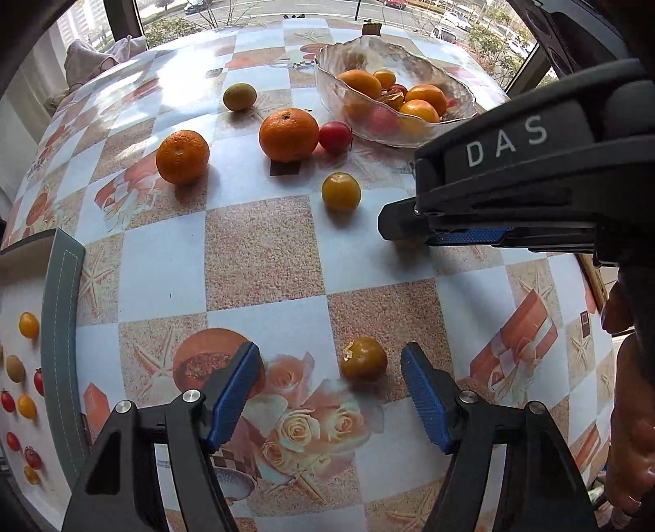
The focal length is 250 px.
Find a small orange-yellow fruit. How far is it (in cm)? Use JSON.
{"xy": [363, 359], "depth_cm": 10.7}
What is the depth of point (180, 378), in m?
0.111
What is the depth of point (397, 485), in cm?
10.5
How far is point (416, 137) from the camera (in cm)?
13.8
